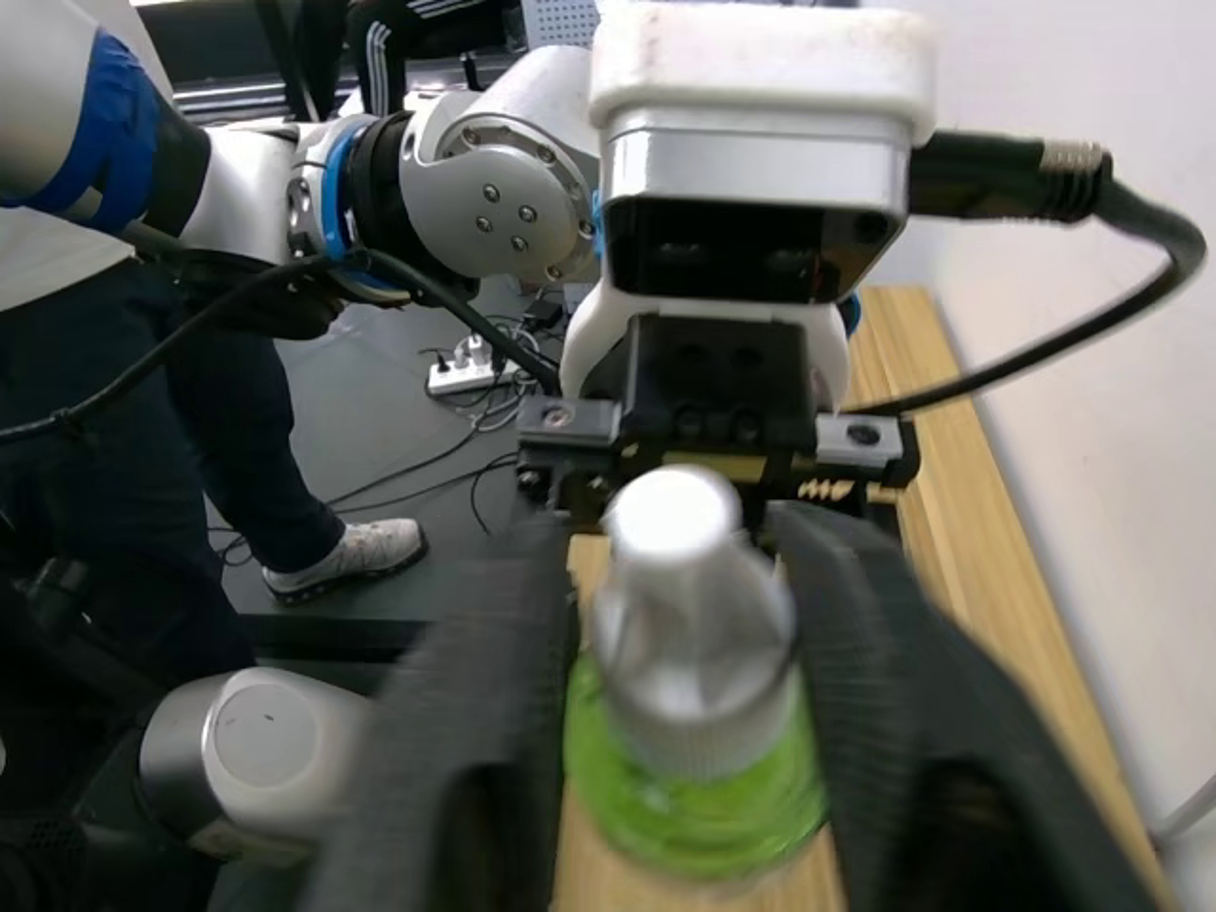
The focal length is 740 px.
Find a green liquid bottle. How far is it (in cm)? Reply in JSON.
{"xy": [690, 755], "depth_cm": 9.1}
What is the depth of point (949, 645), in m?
0.068
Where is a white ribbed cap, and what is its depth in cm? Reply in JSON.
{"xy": [690, 616], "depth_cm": 8.3}
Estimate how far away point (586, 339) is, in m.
0.155
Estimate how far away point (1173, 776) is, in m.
0.321
